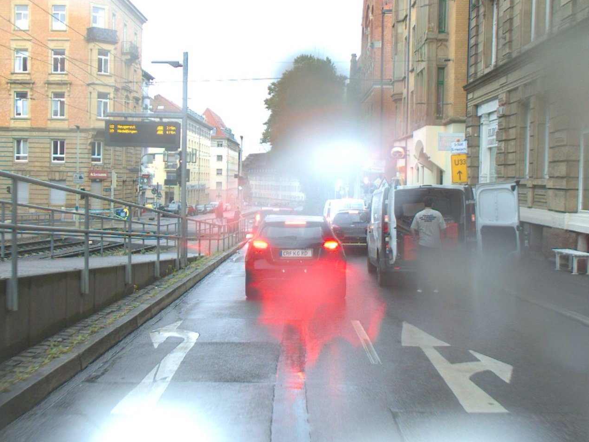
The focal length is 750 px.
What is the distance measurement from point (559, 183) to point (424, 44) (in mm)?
16377

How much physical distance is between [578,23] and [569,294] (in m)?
7.45

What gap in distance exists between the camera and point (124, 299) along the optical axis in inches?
438

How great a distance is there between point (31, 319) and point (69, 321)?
1.24 meters

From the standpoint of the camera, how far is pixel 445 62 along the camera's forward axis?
106ft

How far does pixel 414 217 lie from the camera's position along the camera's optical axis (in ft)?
54.3

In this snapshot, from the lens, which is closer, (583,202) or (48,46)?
(583,202)

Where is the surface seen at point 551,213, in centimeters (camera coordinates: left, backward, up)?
(-639, -1912, 17)

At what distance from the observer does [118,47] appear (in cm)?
6759

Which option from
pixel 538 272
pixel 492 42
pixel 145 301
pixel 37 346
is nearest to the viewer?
pixel 37 346

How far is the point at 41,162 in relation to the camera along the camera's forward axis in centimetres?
6375

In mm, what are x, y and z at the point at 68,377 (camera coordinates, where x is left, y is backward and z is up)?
(2016, -6629, -1329)

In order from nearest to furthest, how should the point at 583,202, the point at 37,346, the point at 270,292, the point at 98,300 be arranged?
the point at 37,346, the point at 98,300, the point at 270,292, the point at 583,202

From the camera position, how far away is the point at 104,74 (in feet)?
209

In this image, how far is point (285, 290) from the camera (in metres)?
12.5

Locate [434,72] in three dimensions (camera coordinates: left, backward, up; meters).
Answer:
(-5.97, -32.29, 6.03)

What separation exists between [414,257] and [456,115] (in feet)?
56.3

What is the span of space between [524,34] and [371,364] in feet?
53.4

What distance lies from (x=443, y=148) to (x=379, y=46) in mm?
43283

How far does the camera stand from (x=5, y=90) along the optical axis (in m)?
63.5

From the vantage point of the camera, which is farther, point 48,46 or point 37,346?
point 48,46

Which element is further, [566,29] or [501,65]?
[501,65]

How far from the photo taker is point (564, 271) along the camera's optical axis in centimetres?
1671
